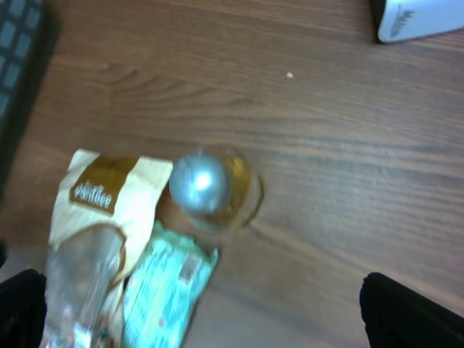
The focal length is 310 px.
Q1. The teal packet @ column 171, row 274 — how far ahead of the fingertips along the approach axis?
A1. 16.1 cm along the approach axis.

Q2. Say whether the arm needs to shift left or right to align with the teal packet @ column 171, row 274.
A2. Confirmed: left.

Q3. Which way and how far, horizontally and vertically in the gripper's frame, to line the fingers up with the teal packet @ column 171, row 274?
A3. It's 3.8 cm to the left and 14.3 cm down in the gripper's frame.

